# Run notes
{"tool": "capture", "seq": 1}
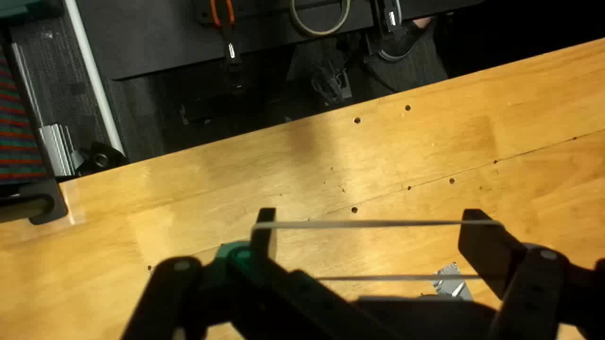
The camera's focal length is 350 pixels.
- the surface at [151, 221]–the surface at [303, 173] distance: 21.9 centimeters.
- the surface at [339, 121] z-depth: 50.5 centimeters.
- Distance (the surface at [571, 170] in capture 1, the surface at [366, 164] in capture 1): 33.7 centimeters.
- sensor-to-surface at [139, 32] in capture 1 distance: 46.3 centimeters.
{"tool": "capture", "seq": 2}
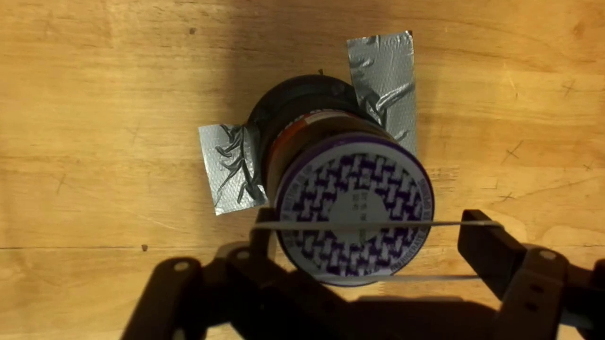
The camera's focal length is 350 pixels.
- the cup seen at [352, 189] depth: 14.2 centimeters.
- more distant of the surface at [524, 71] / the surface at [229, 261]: The surface at [524, 71].
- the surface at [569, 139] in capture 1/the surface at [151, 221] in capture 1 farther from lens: The surface at [569, 139] in capture 1.
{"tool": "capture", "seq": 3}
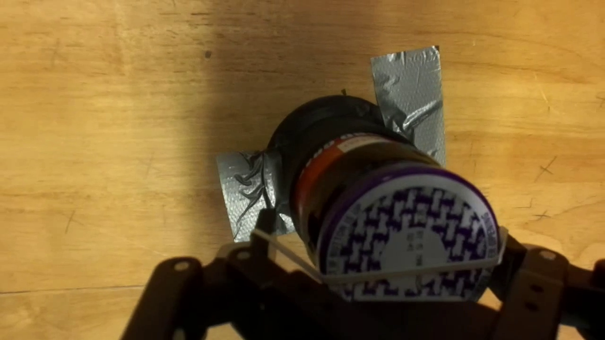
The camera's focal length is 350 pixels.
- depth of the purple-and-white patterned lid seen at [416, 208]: 12.4 centimeters.
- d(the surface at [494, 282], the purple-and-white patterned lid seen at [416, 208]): 4.5 centimeters.
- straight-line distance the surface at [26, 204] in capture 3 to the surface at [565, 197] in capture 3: 40.1 centimeters.
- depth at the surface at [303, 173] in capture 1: 50.1 centimeters.
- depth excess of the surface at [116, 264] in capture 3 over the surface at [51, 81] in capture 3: 3.4 centimeters.
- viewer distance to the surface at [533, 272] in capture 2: 10.1 centimeters.
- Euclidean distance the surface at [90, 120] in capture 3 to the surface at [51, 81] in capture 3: 3.1 centimeters.
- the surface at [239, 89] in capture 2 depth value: 25.1 centimeters.
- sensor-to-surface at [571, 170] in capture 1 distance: 55.2 centimeters.
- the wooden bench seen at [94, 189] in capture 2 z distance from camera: 25.9 centimeters.
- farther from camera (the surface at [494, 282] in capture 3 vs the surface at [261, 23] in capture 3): The surface at [261, 23] in capture 3.
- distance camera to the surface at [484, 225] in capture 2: 14.0 centimeters.
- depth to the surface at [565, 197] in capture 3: 28.1 centimeters.
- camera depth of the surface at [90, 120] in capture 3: 22.4 centimeters.
